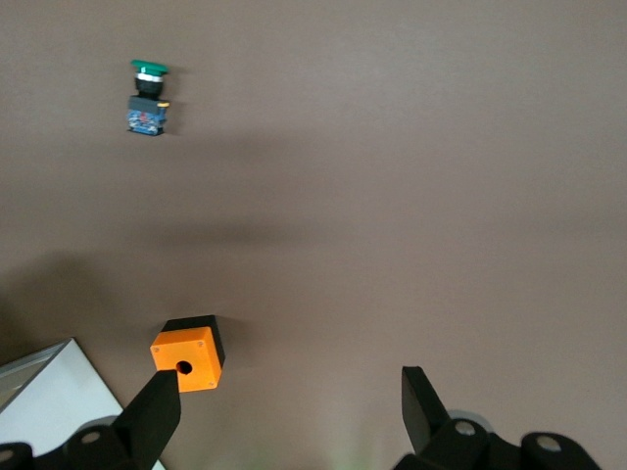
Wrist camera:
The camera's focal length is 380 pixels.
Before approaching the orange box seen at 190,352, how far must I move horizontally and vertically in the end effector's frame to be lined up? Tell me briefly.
You'd move 14.9 cm to the left and 12.8 cm down.
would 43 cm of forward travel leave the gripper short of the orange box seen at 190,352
No
